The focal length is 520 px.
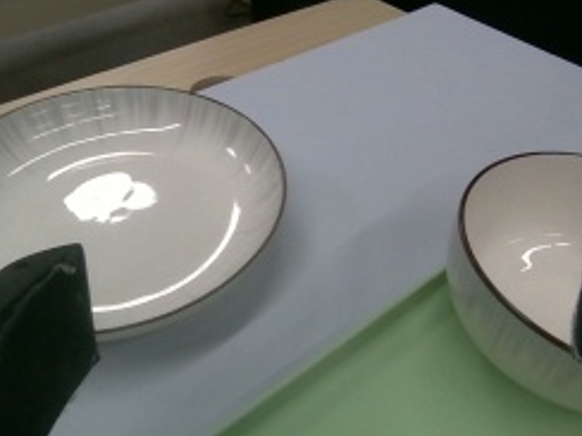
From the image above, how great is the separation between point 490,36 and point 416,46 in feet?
0.24

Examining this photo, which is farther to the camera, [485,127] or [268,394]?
[485,127]

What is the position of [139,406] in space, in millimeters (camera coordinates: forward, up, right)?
(210, -77, -62)

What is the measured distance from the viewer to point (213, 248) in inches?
10.37

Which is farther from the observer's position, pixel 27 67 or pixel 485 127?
pixel 27 67

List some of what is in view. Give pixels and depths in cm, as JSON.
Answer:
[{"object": "plate", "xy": [98, 198], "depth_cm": 28.5}, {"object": "bowl", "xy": [540, 232], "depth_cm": 25.3}]

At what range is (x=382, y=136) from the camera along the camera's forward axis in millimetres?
348

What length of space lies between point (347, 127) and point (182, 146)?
0.11 m

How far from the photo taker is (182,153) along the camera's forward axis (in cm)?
31.1

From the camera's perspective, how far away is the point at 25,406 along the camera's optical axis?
0.221ft

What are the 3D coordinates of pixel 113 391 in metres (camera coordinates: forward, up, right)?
(0.213, -0.073, -0.074)

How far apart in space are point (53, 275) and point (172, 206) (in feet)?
0.69

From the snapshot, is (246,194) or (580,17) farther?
(580,17)

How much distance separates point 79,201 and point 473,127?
0.856ft

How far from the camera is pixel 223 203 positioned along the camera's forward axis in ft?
0.94

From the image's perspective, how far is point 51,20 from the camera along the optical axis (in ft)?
4.41

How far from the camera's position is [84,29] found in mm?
1563

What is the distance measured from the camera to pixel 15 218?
0.886ft
